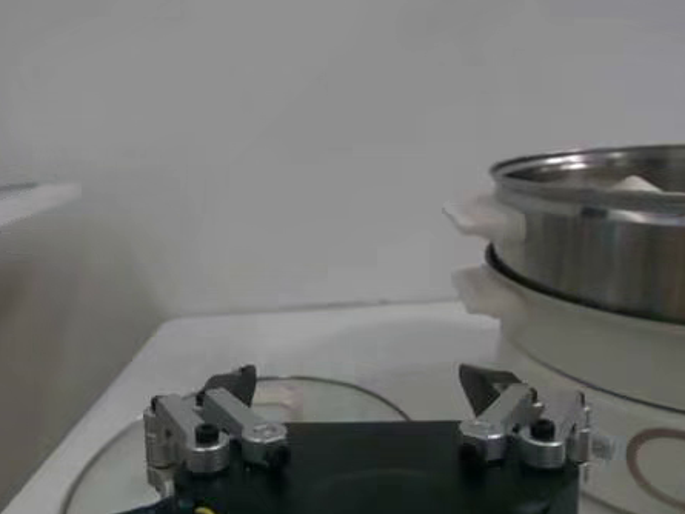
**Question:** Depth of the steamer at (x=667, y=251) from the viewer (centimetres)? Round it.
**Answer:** 27 centimeters.

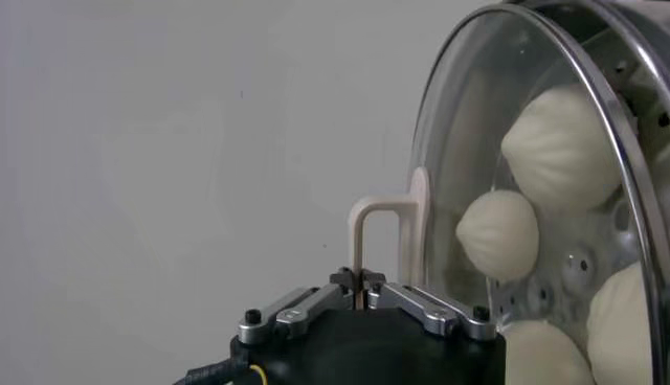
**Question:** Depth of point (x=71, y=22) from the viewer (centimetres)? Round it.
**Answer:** 50 centimeters.

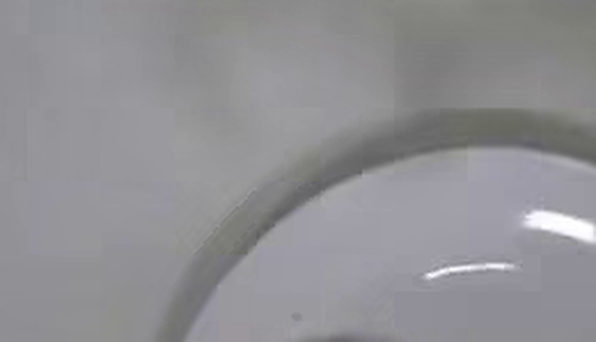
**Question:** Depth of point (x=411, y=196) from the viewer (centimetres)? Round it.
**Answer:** 34 centimeters.

